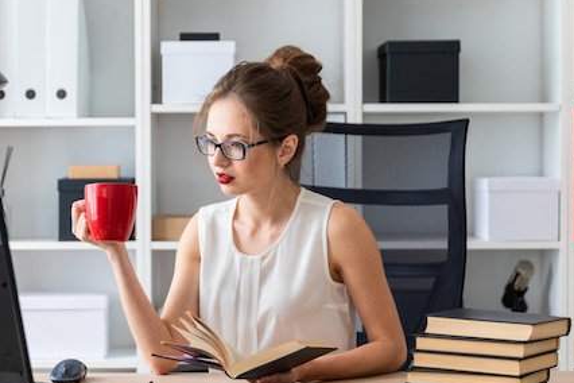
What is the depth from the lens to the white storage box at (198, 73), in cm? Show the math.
Opposite edges: (161, 62), (235, 62)
Real span across the view ≈ 22.6 cm
Span in pixels = 235 - 161 = 74 px
Focal length ≈ 1030 px
Distance = focal length · real span / span in pixels = 1030 · 22.6 / 74 = 314.6 cm
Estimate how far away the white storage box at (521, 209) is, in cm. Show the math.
Opposite edges: (473, 209), (559, 209)
Real span across the view ≈ 25.7 cm
Span in pixels = 559 - 473 = 86 px
Distance = focal length · real span / span in pixels = 1030 · 25.7 / 86 = 307.8 cm
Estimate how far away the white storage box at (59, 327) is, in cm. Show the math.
Opposite edges: (24, 327), (109, 327)
Real span across the view ≈ 25.9 cm
Span in pixels = 109 - 24 = 85 px
Distance = focal length · real span / span in pixels = 1030 · 25.9 / 85 = 313.8 cm
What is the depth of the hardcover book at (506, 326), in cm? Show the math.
Opposite edges: (426, 319), (570, 331)
Real span across the view ≈ 22.1 cm
Span in pixels = √((570 - 426)² + (331 - 319)²) = 144 px
Distance = focal length · real span / span in pixels = 1030 · 22.1 / 144 = 158.1 cm
